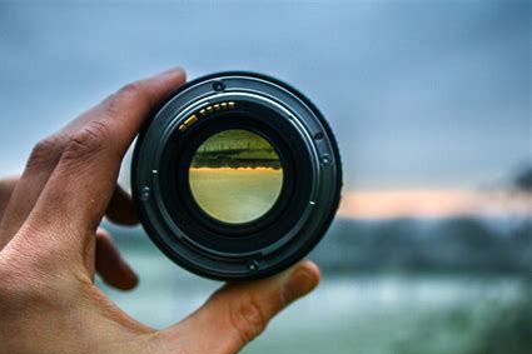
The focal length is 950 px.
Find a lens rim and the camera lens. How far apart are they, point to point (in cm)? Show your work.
Lens rim: pixel (287, 114), depth ≈ 32.7 cm
Camera lens: pixel (237, 177), depth ≈ 32.7 cm
Offset in the image plane ≈ 2.8 cm
Depth offset = 32.7 − 32.7 = 0.0 cm
Distance = √(offset in the image plane² + depth offset²) = √(2.8² + 0.0²) = 2.8 cm
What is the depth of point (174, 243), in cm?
33.0
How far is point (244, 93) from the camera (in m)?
0.329
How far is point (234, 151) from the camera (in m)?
0.327
